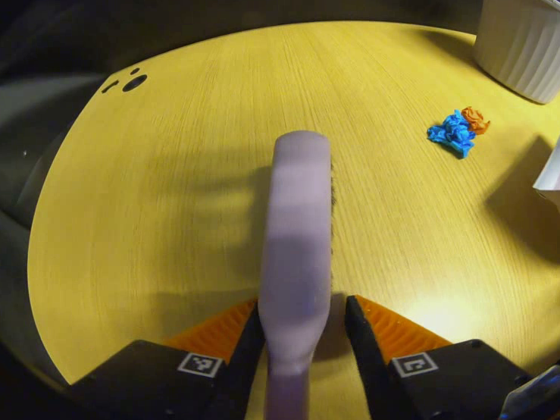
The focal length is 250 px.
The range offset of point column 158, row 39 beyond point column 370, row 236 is 138 millimetres.
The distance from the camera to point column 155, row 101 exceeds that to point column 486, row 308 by 140 millimetres.
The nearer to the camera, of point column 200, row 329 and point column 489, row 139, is point column 200, row 329.
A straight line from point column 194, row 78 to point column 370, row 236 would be 302 millimetres long.
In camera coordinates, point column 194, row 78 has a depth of 266 millimetres.
